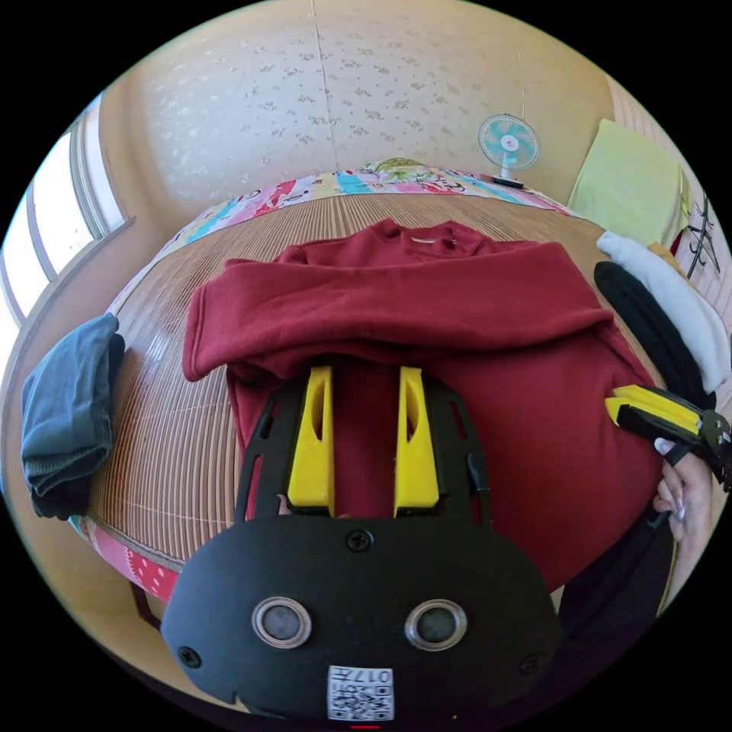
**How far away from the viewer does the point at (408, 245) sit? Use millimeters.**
293 mm

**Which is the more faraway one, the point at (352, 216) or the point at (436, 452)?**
the point at (352, 216)

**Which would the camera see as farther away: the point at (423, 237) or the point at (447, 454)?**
the point at (423, 237)

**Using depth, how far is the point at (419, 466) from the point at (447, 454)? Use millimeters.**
13 mm

